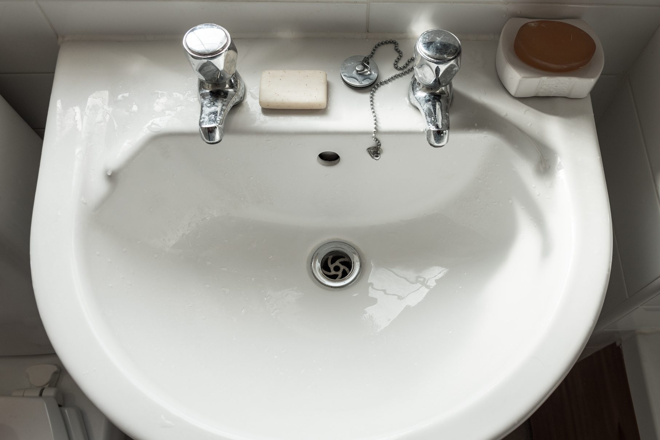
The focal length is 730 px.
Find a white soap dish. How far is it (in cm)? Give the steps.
Position in the image: (543, 79)
Edges: (495, 60), (599, 75)
Size in pixels = √((599 - 495)² + (75 - 60)²) = 105 px
Actual size ≈ 10.7 cm
Distance from the camera = focal length · actual size / size in pixels = 730 · 10.7 / 105 = 74.4 cm
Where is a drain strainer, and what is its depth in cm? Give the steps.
Position in the image: (336, 264)
Edges: (311, 265), (359, 263)
Size in pixels = √((359 - 311)² + (265 - 263)²) = 48 px
Actual size ≈ 5.4 cm
Distance from the camera = focal length · actual size / size in pixels = 730 · 5.4 / 48 = 82.1 cm
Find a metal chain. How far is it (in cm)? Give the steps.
Position in the image: (384, 82)
Edges: (375, 153), (396, 41)
Size in pixels = √((396 - 375)² + (153 - 41)²) = 114 px
Actual size ≈ 12.1 cm
Distance from the camera = focal length · actual size / size in pixels = 730 · 12.1 / 114 = 77.5 cm
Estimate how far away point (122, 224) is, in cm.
74.1
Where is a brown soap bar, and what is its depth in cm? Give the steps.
Position in the image: (553, 46)
Edges: (514, 41), (595, 51)
Size in pixels = √((595 - 514)² + (51 - 41)²) = 82 px
Actual size ≈ 8.3 cm
Distance from the camera = focal length · actual size / size in pixels = 730 · 8.3 / 82 = 73.9 cm
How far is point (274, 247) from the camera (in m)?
0.828
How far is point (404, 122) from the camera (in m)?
0.747
